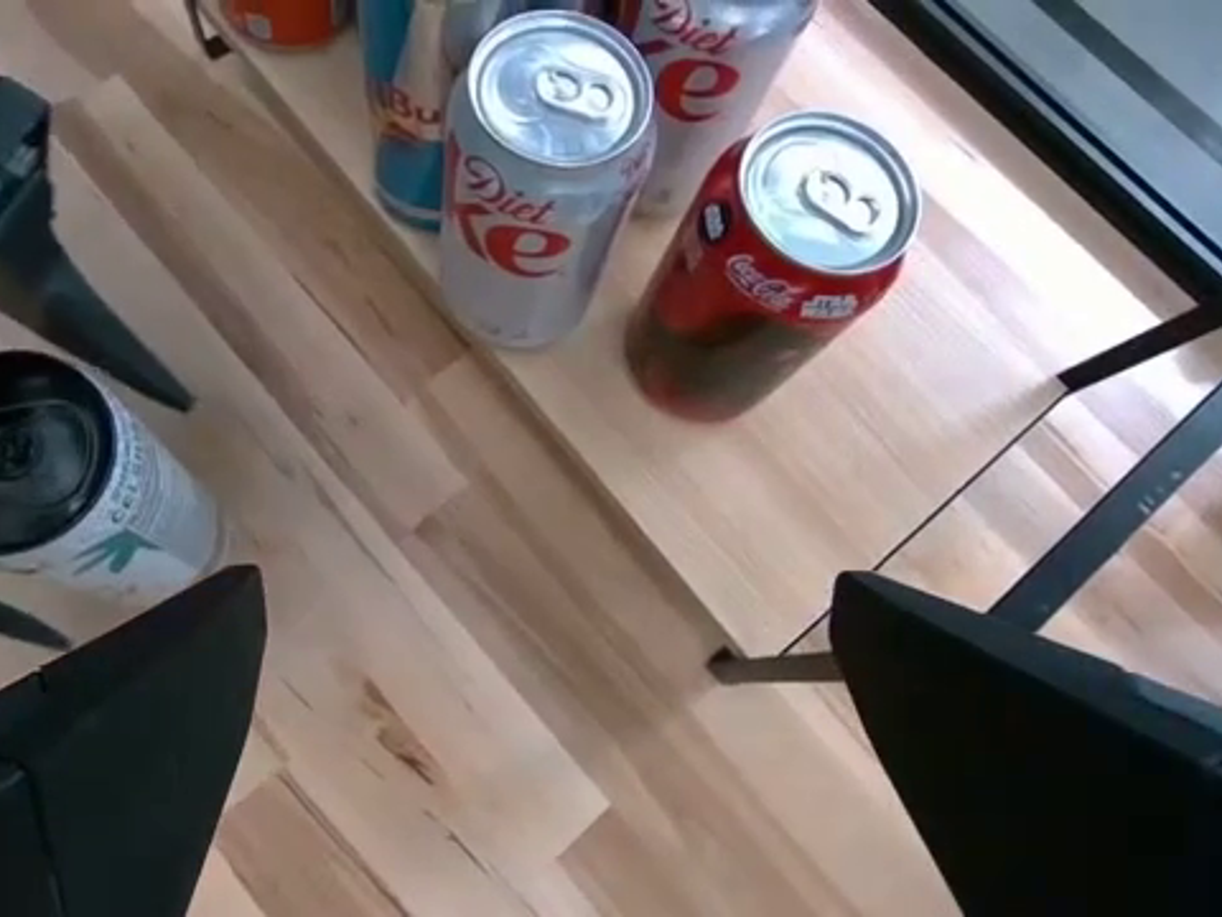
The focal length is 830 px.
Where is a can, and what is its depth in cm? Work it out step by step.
Position in the image: (21, 472)
Edges: (33, 573), (92, 378)
Span in pixels = √((92 − 33)² + (573 − 378)²) = 204 px
Physical span ≈ 5.6 cm
Distance from the camera = focal length × physical span ÷ span in pixels = 830 × 5.6 ÷ 204 = 22.8 cm
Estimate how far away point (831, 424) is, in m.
0.350
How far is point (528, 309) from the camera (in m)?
0.303
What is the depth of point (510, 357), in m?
0.344
